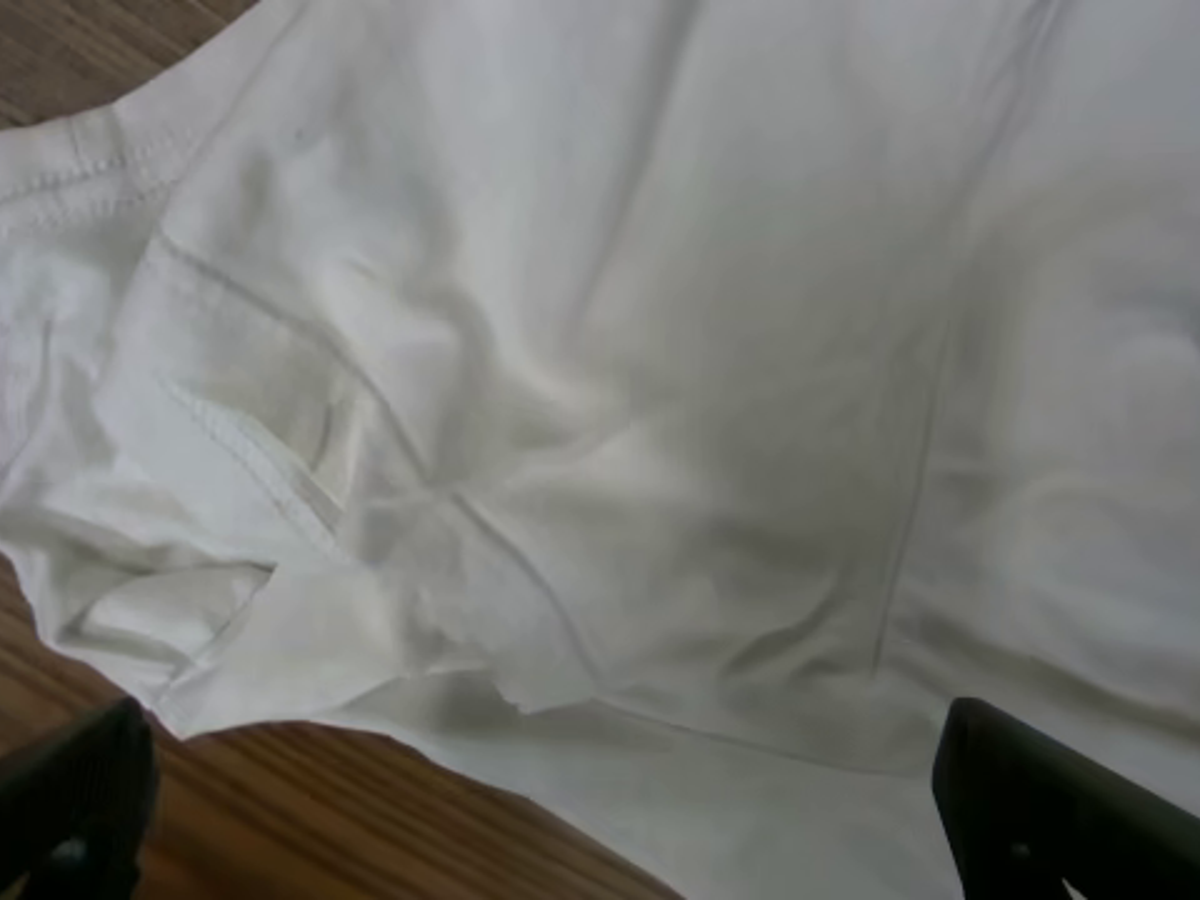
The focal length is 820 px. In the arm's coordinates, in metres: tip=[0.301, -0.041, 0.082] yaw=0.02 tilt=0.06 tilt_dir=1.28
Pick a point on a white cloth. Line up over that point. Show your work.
White cloth: at (663, 376)
Going straight down, the gripper lands at: (541, 439)
Error right in the image ≈ 0.026 m
Error up in the image ≈ 0.015 m
Image right, in the arm's axes = (cos(yaw), sin(yaw)) = (cos(0.02), sin(0.02)) = (1.000, 0.020)
Image up, in the arm's axes = (-sin(yaw), cos(yaw)) = (-0.020, 1.000)
Move = error right × image right + error up × image up = 0.026 × (1.000, 0.020) + 0.015 × (-0.020, 1.000) = (0.026, 0.016) m
Goal = tip + move = (0.301, -0.041) + (0.026, 0.016) = (0.327, -0.025) m
Distance to move = √(0.026² + 0.016²) = 0.031 m
Lined up before moving (within 0.02 m)? 0.031 ≥ 0.02, so no
